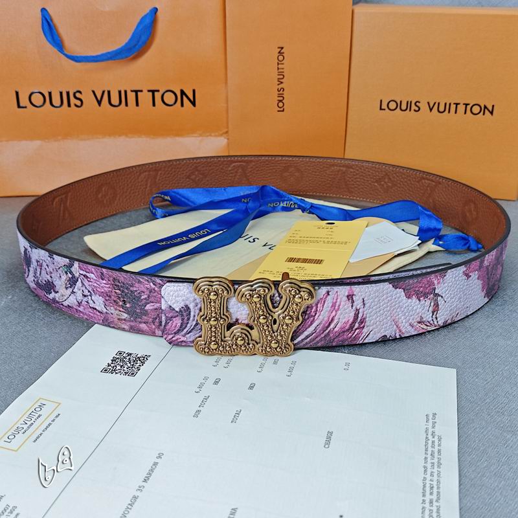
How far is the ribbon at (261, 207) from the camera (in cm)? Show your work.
Edges: (104, 264), (473, 238)
True size ≈ 29.5 cm
Apparent size = √((473 − 104)² + (264 − 238)²) = 370 px
Focal length ≈ 640 px
Distance = focal length × true size ÷ apparent size = 640 × 29.5 ÷ 370 = 51.0 cm
